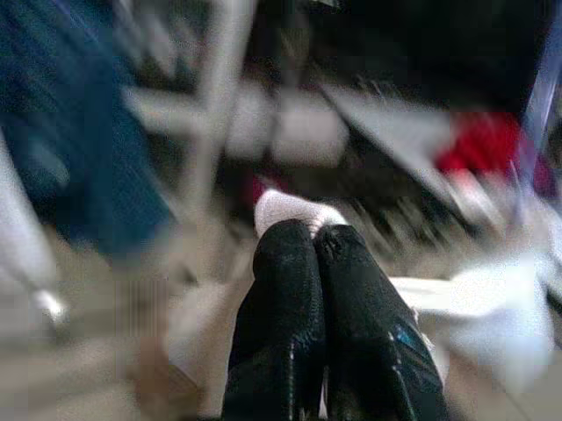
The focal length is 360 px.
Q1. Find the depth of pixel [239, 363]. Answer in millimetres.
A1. 60 millimetres

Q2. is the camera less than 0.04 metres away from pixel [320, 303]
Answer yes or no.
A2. no

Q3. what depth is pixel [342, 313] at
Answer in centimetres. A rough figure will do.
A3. 6 centimetres

